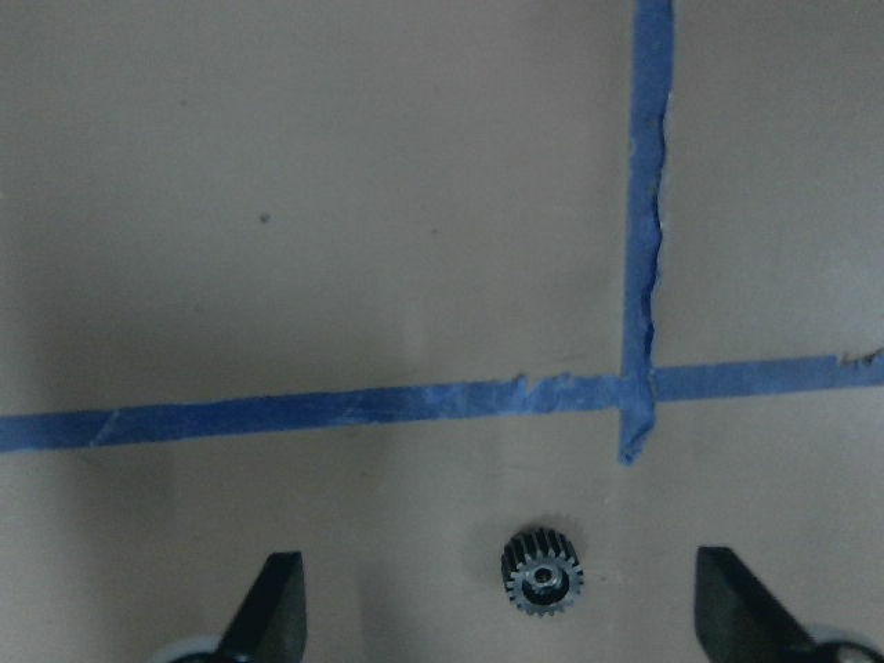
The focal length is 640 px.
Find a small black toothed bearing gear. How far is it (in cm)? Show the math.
Position in the image: (542, 569)
Edges: (532, 530), (551, 613)
Size in pixels = √((551 - 532)² + (613 - 530)²) = 85 px
Actual size ≈ 2.3 cm
Distance = focal length · actual size / size in pixels = 640 · 2.3 / 85 = 17.3 cm
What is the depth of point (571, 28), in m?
0.149
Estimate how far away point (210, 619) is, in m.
0.182
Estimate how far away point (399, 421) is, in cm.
17.1
